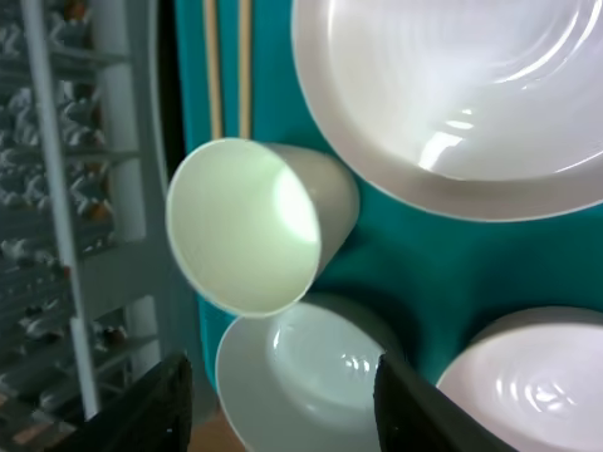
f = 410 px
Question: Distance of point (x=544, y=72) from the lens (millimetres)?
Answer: Around 184 mm.

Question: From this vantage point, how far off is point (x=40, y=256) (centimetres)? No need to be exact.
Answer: 36 cm or so.

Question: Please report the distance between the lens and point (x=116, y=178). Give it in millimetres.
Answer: The depth is 233 mm.

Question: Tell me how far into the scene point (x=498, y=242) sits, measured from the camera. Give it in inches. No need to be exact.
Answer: Maybe 8 in.

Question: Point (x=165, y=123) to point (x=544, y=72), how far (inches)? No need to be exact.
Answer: Best guess: 8 in.

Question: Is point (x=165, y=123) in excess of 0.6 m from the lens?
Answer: no

